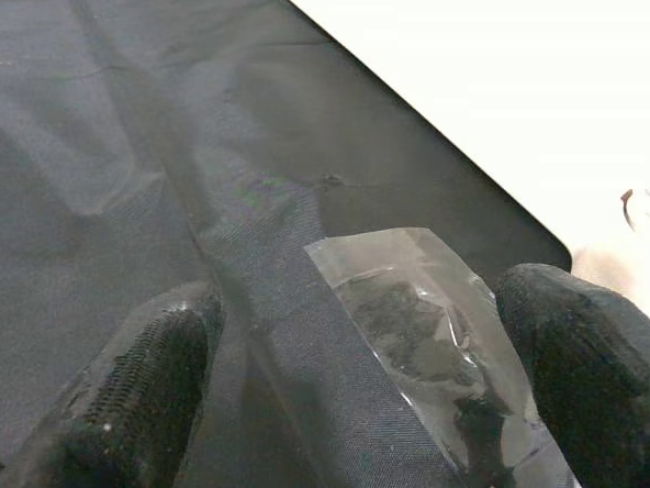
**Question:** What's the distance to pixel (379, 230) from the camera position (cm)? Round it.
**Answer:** approx. 17 cm

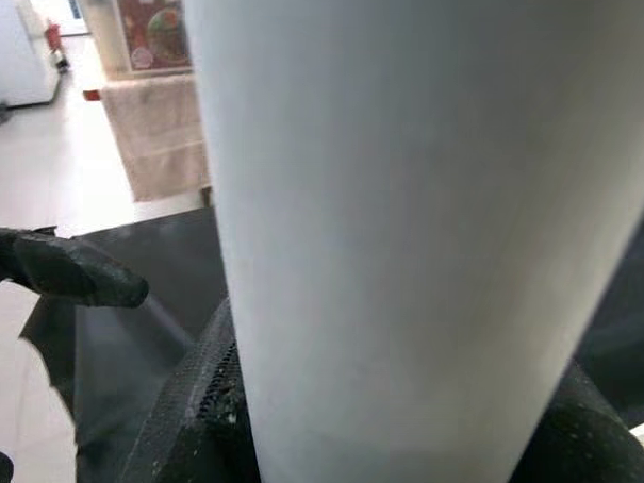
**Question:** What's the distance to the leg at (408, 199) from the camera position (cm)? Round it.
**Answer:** approx. 5 cm

